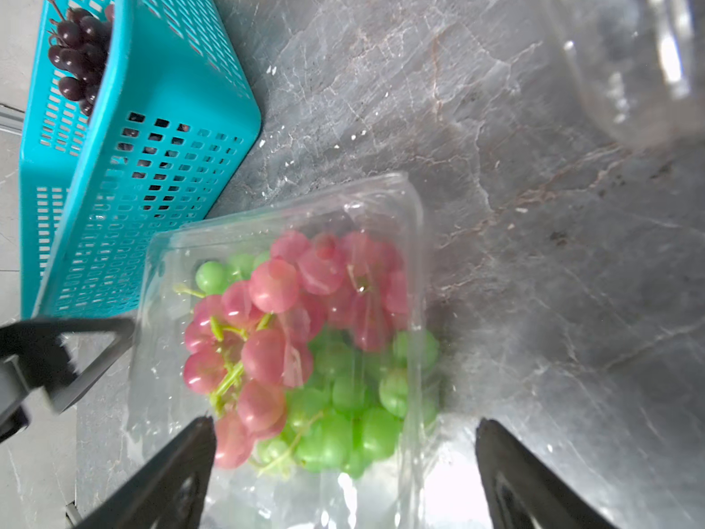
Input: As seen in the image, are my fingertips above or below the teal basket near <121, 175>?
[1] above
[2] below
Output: [2] below
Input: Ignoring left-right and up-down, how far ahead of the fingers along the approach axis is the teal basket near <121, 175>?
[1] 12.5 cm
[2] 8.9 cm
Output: [1] 12.5 cm
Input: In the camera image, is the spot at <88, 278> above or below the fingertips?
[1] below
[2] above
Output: [2] above
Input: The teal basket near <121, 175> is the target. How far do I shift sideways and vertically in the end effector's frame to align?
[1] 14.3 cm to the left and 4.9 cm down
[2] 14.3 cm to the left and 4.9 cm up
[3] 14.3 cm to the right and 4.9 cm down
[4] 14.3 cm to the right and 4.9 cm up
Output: [2] 14.3 cm to the left and 4.9 cm up
